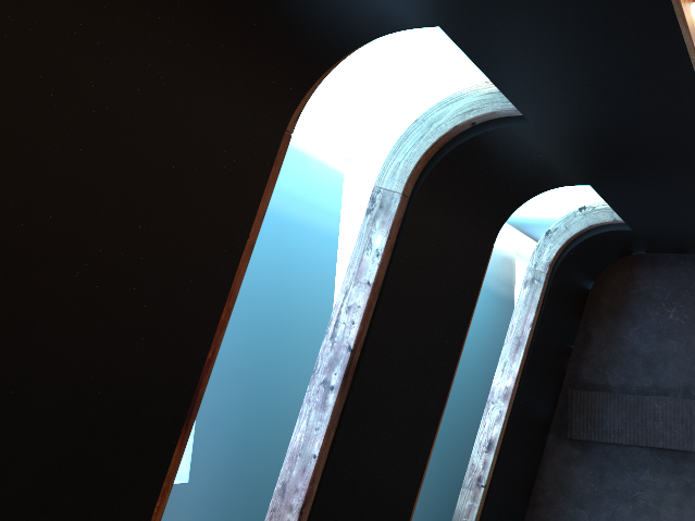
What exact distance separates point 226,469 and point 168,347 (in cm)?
242

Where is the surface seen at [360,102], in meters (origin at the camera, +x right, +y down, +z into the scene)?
(0.09, -1.11, 6.72)

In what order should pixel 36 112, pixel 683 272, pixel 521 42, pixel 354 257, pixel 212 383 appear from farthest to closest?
pixel 683 272, pixel 212 383, pixel 354 257, pixel 521 42, pixel 36 112

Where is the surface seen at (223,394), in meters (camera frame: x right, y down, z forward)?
(-0.73, 0.77, 5.81)

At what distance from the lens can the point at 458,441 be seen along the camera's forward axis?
9.77 meters

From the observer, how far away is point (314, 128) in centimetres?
677

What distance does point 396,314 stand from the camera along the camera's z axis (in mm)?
5450

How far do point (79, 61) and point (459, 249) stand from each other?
11.9 feet

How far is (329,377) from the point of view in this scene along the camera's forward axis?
516cm

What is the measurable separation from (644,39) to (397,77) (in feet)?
8.53

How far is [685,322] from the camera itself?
9.18 meters

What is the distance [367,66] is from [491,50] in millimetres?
2092

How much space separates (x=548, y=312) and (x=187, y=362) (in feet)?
16.9

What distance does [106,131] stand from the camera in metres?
2.97

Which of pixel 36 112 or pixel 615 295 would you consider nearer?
pixel 36 112

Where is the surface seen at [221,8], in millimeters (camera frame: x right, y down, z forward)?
(-430, -851, 3154)

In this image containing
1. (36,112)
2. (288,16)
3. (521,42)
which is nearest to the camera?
(36,112)

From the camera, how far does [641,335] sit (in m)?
9.33

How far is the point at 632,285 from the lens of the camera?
30.9 feet

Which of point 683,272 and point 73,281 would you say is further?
point 683,272

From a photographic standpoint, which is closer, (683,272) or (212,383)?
(212,383)

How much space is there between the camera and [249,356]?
6063mm

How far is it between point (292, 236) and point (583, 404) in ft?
13.8
